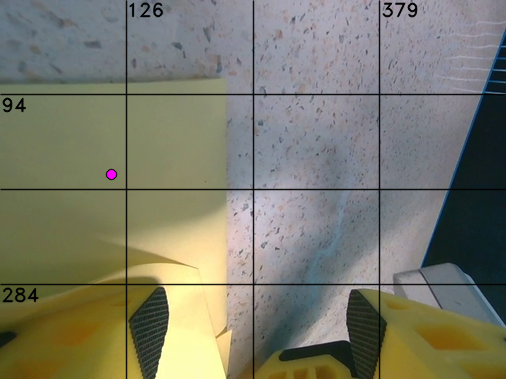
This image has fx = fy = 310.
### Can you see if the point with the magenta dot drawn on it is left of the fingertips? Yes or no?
Yes

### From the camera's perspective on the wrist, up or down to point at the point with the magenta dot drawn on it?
up

